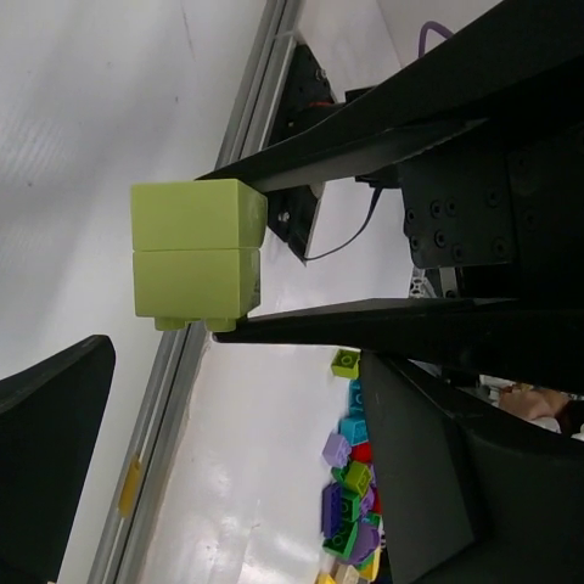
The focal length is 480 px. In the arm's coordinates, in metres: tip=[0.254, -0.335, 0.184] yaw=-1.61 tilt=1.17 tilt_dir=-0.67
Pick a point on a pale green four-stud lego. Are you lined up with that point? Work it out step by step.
Pale green four-stud lego: pixel (198, 230)
Spot straight below the gripper: (230, 349)
Offset right in the picture ≈ -0.016 m
Offset up in the picture ≈ 0.035 m
Picture right, in the arm's axes = (cos(yaw), sin(yaw)) = (cos(-1.61), sin(-1.61)) = (-0.039, -0.999)
Picture up, in the arm's axes = (-sin(yaw), cos(yaw)) = (0.999, -0.039)
Move = offset right · picture right + offset up · picture up = -0.016 · (-0.039, -0.999) + 0.035 · (0.999, -0.039) = (0.036, 0.015) m
Target = tip + move = (0.254, -0.335) + (0.036, 0.015) = (0.290, -0.320) m
Length of the move = √(0.036² + 0.015²) = 0.039 m
Lined up (within 0.02 m)? 0.039 ≥ 0.02, so no
